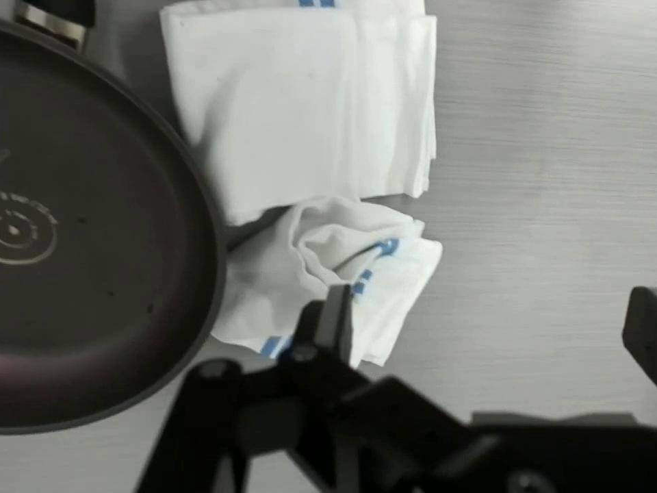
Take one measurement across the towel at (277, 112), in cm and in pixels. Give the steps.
Physical size ≈ 18.4 cm
Edges: (178, 112), (433, 112)
Size in the image = 433 − 178 = 255 px
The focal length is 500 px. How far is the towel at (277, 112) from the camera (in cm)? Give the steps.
Distance from the camera = focal length × physical size / size in the image = 500 × 18.4 / 255 = 36.1 cm
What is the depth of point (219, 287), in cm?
39.2
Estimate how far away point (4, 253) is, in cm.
39.2
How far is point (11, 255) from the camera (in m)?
0.394
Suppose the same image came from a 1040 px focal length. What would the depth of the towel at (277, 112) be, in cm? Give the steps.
Distance from the camera = focal length × physical size / size in the image = 1040 × 18.4 / 255 = 75.0 cm
